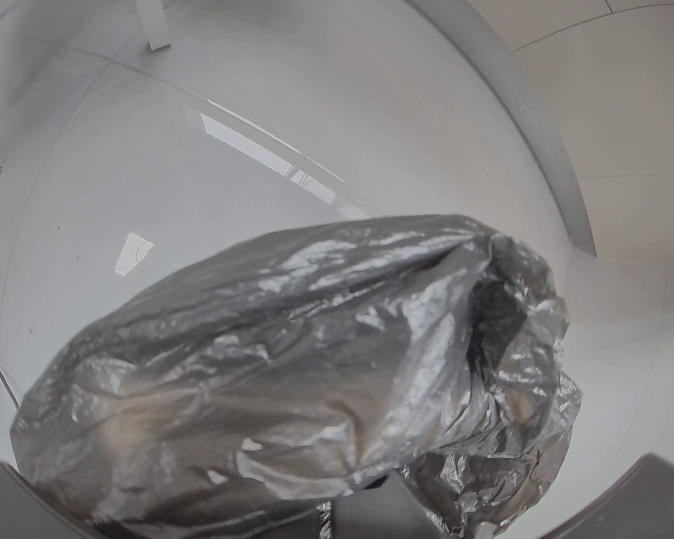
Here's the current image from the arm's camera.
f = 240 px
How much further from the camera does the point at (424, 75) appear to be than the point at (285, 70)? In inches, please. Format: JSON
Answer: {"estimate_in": 3.5}
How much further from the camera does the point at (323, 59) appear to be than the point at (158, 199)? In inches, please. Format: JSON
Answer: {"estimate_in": 2.3}
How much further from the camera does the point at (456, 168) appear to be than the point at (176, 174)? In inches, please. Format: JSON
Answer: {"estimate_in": 6.4}
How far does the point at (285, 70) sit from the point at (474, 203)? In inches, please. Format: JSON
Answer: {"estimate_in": 14.5}
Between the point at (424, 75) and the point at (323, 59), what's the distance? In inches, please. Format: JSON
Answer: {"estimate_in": 7.5}
